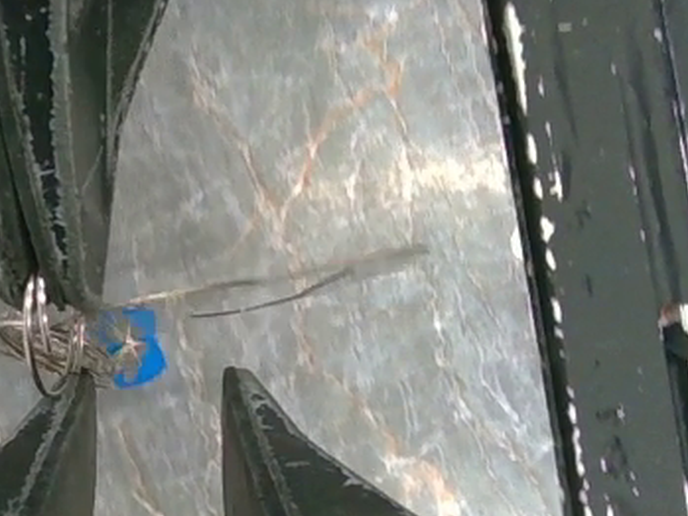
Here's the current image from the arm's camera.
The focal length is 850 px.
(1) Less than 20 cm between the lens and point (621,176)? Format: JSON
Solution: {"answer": false}
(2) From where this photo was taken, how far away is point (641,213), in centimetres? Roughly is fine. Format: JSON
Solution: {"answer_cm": 37}
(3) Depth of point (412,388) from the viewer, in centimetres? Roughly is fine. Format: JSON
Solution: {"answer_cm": 36}
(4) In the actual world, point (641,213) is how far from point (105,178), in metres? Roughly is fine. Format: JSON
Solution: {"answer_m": 0.30}
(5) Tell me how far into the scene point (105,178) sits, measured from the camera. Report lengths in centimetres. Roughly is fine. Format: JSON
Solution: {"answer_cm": 12}
